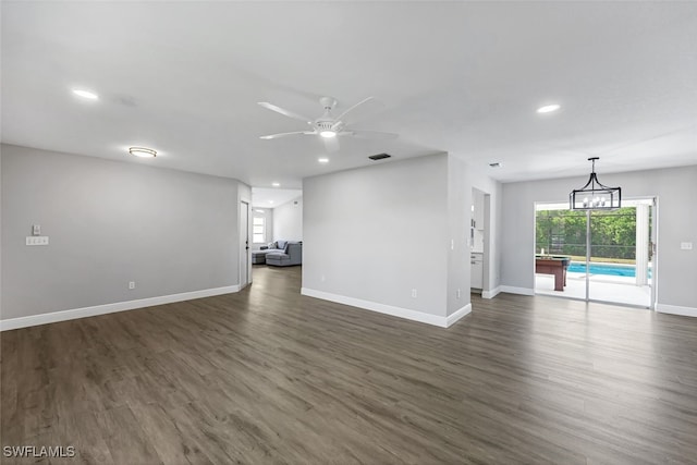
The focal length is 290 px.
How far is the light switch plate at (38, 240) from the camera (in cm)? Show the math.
Endpoints: (25, 240), (49, 240)
Physical size ~ 34.6 cm
Size in pixels = 49 - 25 = 24 px
Depth = focal length * physical size / size in pixels = 290 * 34.6 / 24 = 418.1 cm
